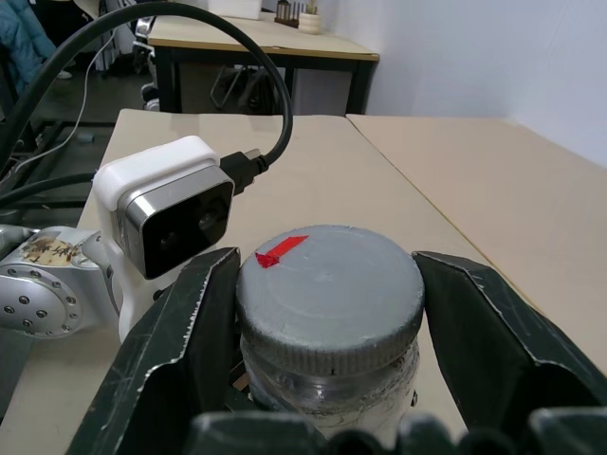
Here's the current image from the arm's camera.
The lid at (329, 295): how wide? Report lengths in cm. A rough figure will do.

~4 centimetres

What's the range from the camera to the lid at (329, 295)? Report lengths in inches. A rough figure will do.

~3 inches

